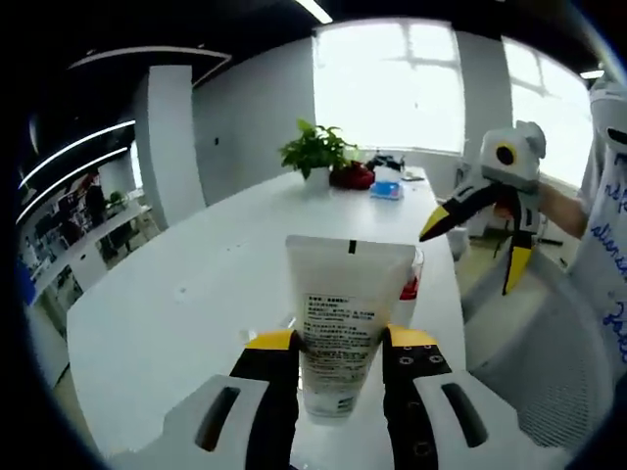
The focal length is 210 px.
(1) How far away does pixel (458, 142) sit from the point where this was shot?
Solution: 1805 mm, roughly.
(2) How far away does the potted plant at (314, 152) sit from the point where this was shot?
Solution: 946 mm, roughly.
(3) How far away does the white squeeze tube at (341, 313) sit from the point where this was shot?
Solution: 98 mm, roughly.
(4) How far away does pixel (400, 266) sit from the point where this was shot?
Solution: 92 mm, roughly.
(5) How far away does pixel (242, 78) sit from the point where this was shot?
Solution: 2022 mm, roughly.
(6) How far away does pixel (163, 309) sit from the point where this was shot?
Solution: 336 mm, roughly.
